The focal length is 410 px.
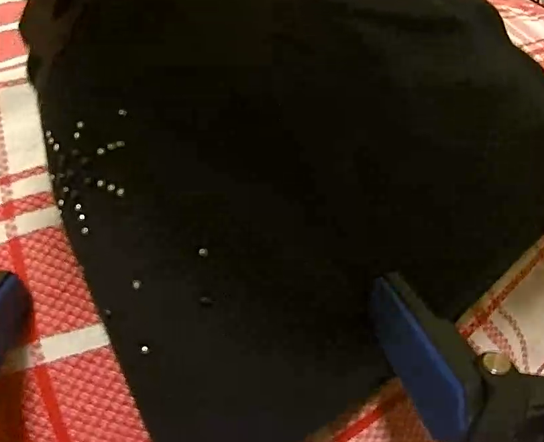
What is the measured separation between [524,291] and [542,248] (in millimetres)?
31

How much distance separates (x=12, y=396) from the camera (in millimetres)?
86

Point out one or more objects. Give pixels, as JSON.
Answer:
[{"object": "black pants", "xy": [296, 157]}]

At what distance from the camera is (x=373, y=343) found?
0.112 meters

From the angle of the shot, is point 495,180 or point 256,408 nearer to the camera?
point 256,408

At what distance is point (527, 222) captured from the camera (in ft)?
0.534

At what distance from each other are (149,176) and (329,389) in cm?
7.7

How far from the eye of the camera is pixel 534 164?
0.178 meters

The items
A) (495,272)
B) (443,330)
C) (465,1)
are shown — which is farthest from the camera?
(465,1)

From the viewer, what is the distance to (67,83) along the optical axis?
0.112 meters

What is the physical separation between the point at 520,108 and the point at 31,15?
23.0 cm

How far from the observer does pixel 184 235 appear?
10.6 cm

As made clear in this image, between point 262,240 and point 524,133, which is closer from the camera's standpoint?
point 262,240

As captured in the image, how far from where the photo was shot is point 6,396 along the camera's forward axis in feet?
0.280

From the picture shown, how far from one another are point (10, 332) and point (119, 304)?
31 millimetres

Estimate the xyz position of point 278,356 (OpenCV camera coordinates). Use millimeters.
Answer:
(3, 35, 102)

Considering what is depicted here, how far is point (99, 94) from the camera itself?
113mm

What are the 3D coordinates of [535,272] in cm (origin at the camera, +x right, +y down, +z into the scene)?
(12.5, 2.9, 16.4)
